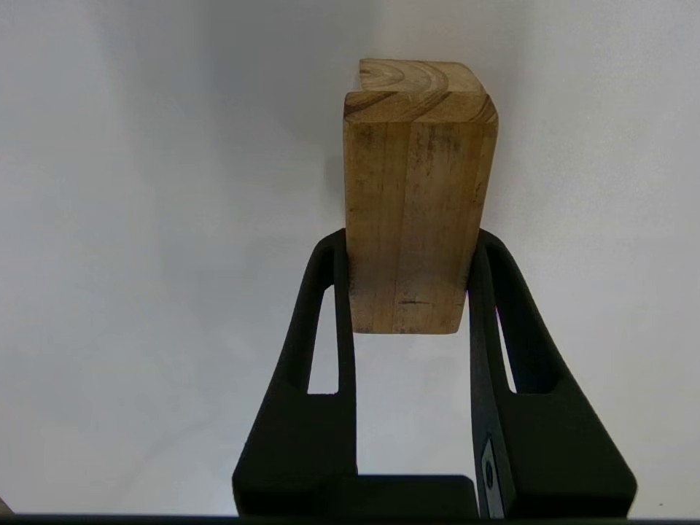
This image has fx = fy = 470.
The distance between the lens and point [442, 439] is 10 in.
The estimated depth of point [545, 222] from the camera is 7 in.
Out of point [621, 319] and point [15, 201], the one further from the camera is point [621, 319].
